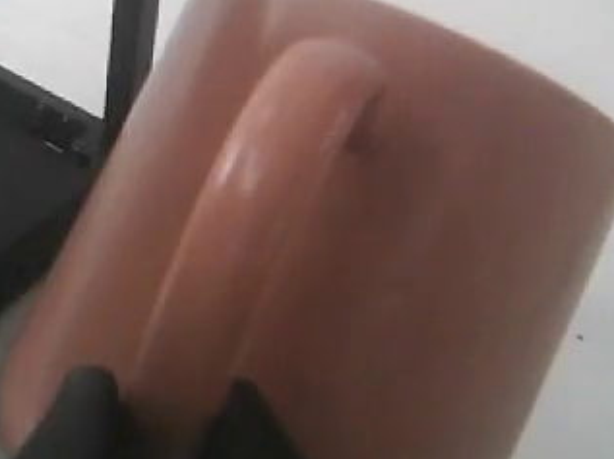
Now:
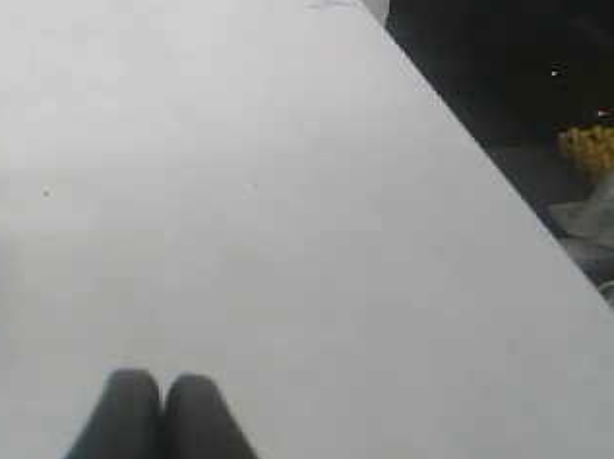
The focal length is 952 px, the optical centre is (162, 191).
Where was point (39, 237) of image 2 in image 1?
[566, 405]
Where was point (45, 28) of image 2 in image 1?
[566, 74]
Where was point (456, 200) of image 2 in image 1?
out of view
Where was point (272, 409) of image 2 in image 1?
out of view
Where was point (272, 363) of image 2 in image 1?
out of view
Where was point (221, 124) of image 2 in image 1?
out of view
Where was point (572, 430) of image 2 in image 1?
out of view
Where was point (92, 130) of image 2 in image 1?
out of view
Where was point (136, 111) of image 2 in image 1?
out of view
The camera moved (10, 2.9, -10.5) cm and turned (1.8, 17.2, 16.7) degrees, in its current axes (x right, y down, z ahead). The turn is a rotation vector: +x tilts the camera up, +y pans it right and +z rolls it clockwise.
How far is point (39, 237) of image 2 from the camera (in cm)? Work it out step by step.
Match in image 1: (566, 405)
Lens distortion: small
Corrected for the turn = (566, 405) rotated by (-1.8, -17.2, -16.7) degrees = (307, 341)
Shift in x = 307 - 39 = 268 px
Pixels from centre = 307 - 162 = 145 px
Depth = (focal length * move right - pixels from centre * move ahead) / shift = (952 * 10 - 145 * (-10.5)) / 268 = (9520 - (-1522.5)) / 268 = 11042.5 / 268 = 41.2 cm
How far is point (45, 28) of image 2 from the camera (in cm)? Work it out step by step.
Match in image 1: (566, 74)
Lens distortion: small
Corrected for the turn = (566, 74) rotated by (-1.8, -17.2, -16.7) degrees = (220, 48)
Shift in x = 220 - 45 = 175 px
Pixels from centre = 220 - 162 = 58 px
Depth = (focal length * move right - pixels from centre * move ahead) / shift = (952 * 10 - 58 * (-10.5)) / 175 = (9520 - (-609)) / 175 = 10129 / 175 = 57.9 cm
